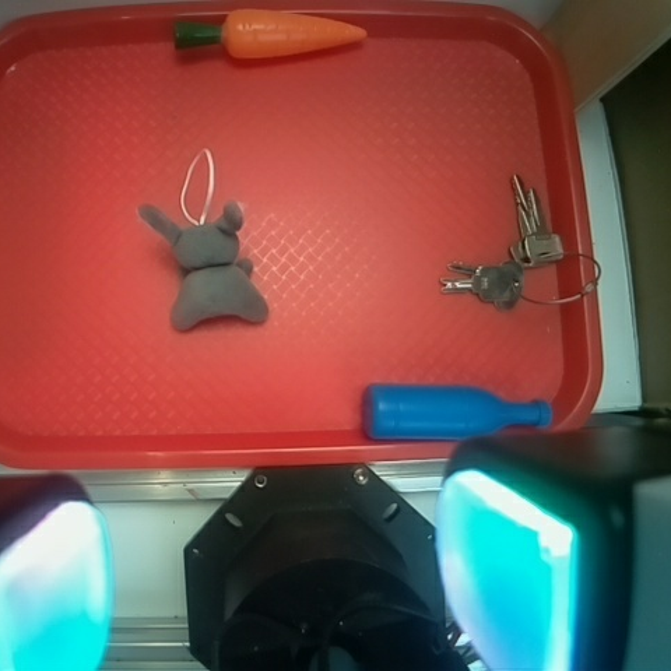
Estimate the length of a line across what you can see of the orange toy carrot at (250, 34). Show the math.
Real size ≈ 12.5 cm
Opposite edges: (175, 34), (365, 34)
Apparent size = 365 - 175 = 190 px
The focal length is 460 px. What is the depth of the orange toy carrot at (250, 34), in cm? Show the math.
Distance from the camera = focal length * real size / apparent size = 460 * 12.5 / 190 = 30.3 cm
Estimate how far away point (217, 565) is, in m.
0.265
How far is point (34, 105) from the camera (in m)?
0.295
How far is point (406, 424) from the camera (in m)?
0.262
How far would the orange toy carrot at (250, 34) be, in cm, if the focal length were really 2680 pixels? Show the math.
Distance from the camera = focal length * real size / apparent size = 2680 * 12.5 / 190 = 176.3 cm
